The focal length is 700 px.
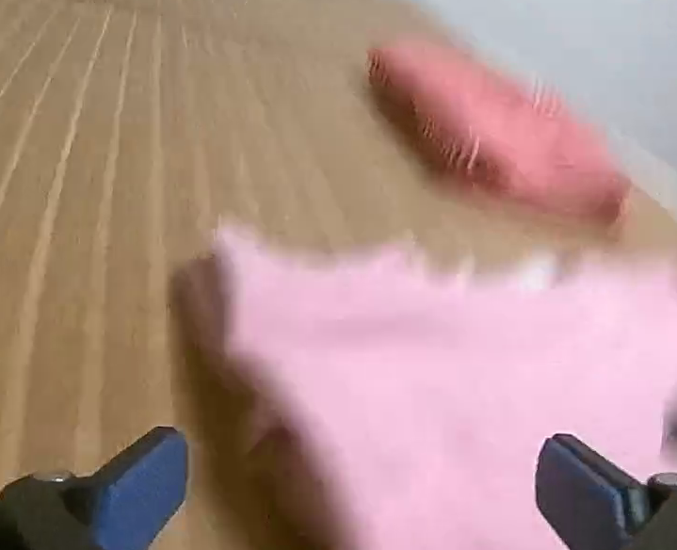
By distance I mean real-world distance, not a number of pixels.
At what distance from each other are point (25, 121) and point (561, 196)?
430 mm

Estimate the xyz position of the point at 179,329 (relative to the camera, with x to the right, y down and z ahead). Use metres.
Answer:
(-0.070, 0.023, 0.301)

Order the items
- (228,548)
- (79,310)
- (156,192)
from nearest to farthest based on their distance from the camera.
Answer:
(228,548) < (79,310) < (156,192)

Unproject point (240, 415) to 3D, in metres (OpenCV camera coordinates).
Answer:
(-0.039, 0.055, 0.269)

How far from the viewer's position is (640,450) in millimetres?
333

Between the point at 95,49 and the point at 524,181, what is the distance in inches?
15.78

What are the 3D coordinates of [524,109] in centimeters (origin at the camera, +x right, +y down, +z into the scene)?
(18.8, -17.0, 68.5)

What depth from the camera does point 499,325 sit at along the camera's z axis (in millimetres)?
375

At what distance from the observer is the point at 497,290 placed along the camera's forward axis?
15.98 inches

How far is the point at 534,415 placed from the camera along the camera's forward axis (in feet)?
1.063

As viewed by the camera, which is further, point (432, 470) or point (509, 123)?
point (509, 123)

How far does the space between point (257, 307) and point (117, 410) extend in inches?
3.15

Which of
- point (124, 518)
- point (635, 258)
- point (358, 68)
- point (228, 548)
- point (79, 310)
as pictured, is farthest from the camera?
point (358, 68)

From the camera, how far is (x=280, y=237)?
0.399 m

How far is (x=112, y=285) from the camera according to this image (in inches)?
12.15

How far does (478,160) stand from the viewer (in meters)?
0.554

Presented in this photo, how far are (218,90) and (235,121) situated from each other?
0.222 ft

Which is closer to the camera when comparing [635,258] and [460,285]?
[460,285]

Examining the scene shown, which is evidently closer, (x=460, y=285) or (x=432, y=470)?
(x=432, y=470)

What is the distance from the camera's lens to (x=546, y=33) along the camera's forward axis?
1.852 metres

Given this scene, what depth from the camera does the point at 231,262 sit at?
321mm

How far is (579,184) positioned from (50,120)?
1.415 ft

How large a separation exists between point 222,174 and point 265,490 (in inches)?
10.02
